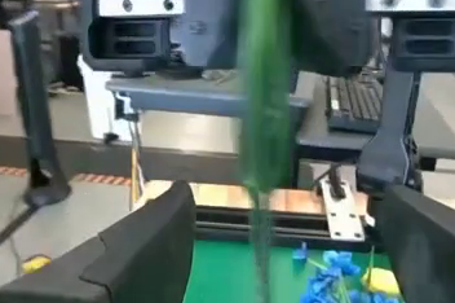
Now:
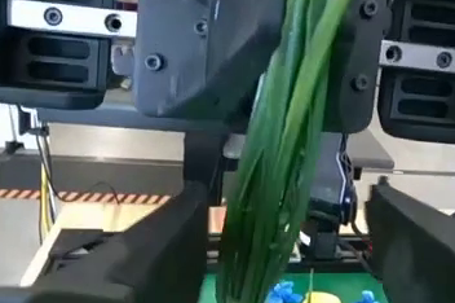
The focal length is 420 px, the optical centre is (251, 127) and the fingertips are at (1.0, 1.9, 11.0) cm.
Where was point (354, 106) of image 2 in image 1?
[353, 46]
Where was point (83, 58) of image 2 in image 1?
[151, 36]
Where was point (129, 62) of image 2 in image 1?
[180, 31]
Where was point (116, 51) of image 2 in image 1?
[173, 25]
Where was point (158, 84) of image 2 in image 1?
[199, 43]
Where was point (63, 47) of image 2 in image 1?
[138, 29]
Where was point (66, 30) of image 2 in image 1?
[137, 14]
